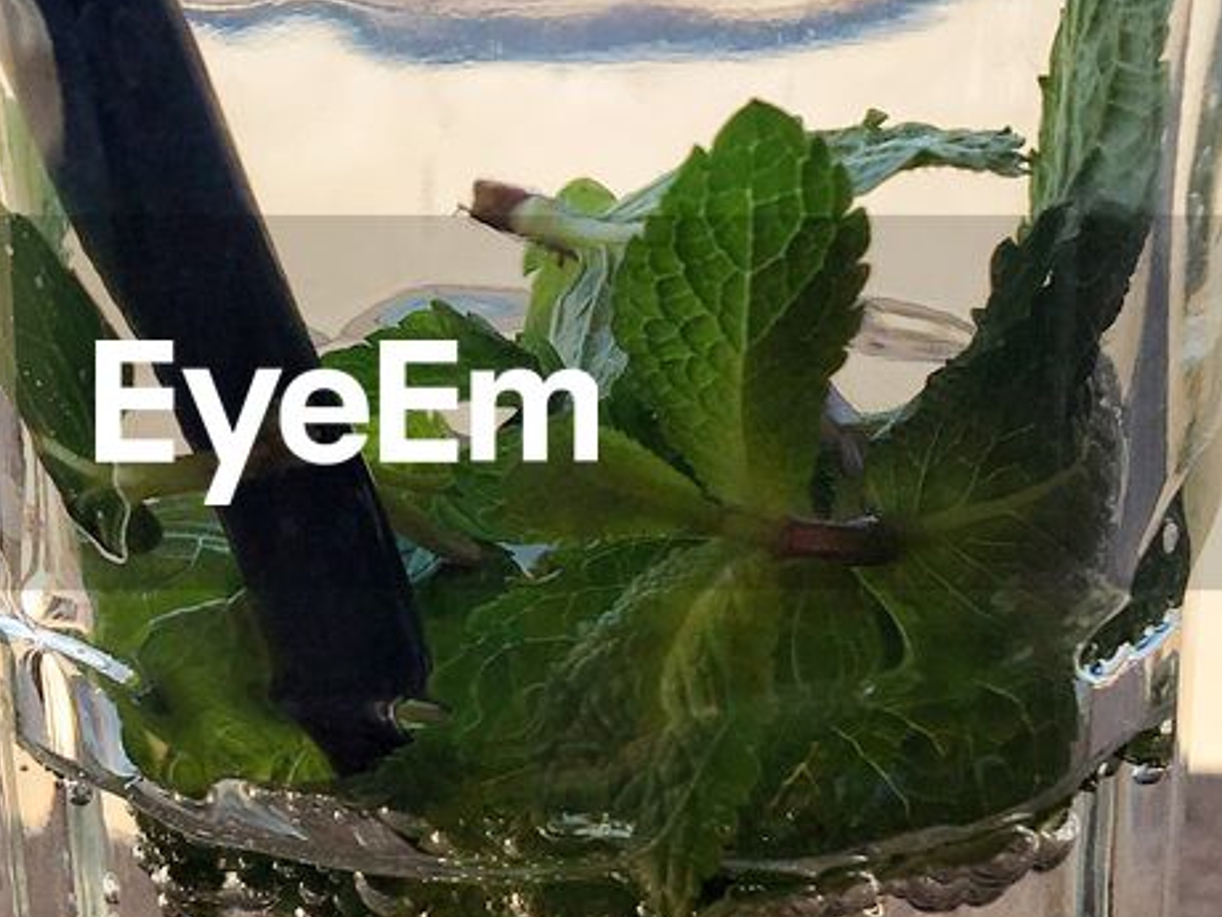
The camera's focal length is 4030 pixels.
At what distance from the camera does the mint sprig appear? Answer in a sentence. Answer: The mint sprig lies at roughly 0.222 m from the camera.
